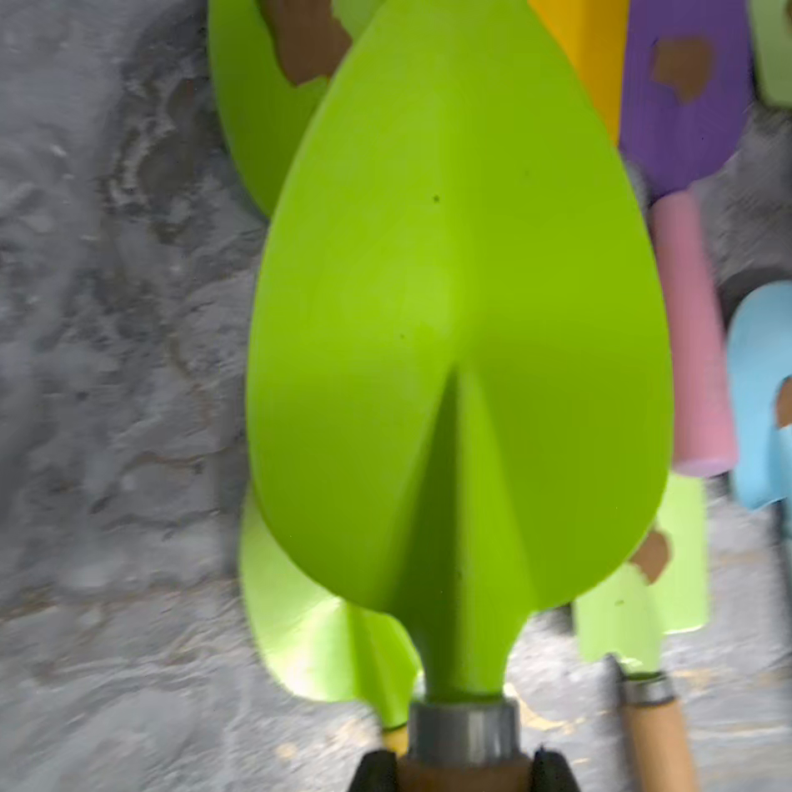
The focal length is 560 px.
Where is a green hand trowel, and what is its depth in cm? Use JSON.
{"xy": [462, 345], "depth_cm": 9.5}
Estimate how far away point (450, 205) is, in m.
0.092
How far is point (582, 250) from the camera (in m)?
0.092
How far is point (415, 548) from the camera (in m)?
0.095
